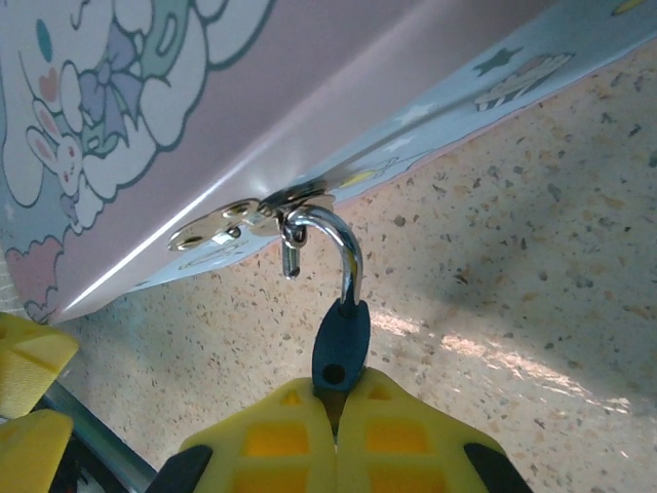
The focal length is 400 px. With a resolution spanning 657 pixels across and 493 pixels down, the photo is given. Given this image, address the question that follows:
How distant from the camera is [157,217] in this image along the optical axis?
6.6 cm

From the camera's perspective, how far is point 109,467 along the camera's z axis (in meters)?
0.322

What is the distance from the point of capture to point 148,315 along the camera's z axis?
9.09 inches

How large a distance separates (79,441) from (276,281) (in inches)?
12.41

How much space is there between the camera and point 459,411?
0.121 m

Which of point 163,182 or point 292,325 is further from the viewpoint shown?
point 292,325

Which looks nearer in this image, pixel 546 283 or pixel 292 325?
pixel 546 283

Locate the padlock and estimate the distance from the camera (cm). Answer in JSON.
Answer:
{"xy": [342, 343], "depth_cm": 8.6}

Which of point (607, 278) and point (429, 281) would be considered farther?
point (429, 281)

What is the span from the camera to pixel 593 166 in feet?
0.294

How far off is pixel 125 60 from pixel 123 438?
0.308 metres

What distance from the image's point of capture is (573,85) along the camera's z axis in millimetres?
89

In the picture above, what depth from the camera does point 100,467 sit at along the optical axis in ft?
1.092

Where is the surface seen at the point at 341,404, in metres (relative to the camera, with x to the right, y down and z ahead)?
(0.002, 0.030, 0.078)

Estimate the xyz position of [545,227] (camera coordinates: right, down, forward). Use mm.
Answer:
(53, -6, 98)

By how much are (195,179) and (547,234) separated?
83 millimetres

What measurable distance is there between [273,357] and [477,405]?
85 millimetres

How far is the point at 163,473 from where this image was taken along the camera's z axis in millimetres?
56

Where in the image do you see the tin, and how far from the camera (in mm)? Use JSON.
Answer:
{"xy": [204, 104], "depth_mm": 53}
